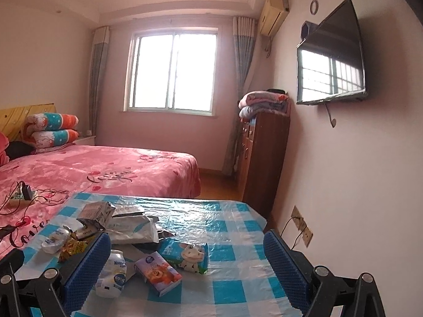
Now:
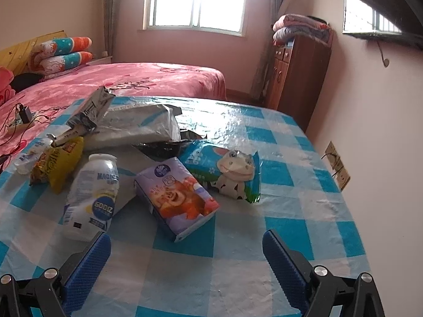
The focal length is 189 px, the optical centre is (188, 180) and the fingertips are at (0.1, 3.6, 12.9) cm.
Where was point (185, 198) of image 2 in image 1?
[163, 274]
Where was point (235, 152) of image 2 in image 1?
[192, 245]
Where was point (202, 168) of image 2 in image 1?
[172, 256]
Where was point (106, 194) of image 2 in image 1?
[120, 272]
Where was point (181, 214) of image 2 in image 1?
[161, 282]
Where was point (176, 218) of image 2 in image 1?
[159, 284]
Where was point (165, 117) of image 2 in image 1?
[148, 226]
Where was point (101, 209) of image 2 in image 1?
[119, 280]
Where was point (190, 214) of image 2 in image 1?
[166, 282]
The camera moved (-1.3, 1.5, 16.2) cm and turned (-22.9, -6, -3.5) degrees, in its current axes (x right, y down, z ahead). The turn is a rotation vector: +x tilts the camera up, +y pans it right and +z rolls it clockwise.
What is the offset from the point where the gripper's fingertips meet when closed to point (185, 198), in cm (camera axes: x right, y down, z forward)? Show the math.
Match in image 1: (163, 274)
Lens distortion: too large to triangulate
Depth by eye ≈ 17.4 cm
Right of the camera = (x - centre x) * depth / focal length = (185 - 188) * 17.4 / 189 = -0.3 cm
Down from the camera = (y - centre y) * depth / focal length = (198 - 180) * 17.4 / 189 = 1.7 cm
Offset = (right, down, depth) - fingertips = (-0.3, 1.7, 17.4) - (0.1, 3.6, 12.9) = (-0.4, -1.9, 4.5) cm
Between the fingers? no
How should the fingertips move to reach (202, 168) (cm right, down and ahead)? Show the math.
Match in image 1: (172, 256)
Lens distortion: too large to triangulate
Depth by eye ≈ 21.4 cm
Right of the camera = (x - centre x) * depth / focal length = (202 - 188) * 21.4 / 189 = 1.6 cm
Down from the camera = (y - centre y) * depth / focal length = (168 - 180) * 21.4 / 189 = -1.4 cm
Offset = (right, down, depth) - fingertips = (1.6, -1.4, 21.4) - (0.1, 3.6, 12.9) = (1.5, -5.0, 8.5) cm
Between the fingers? no
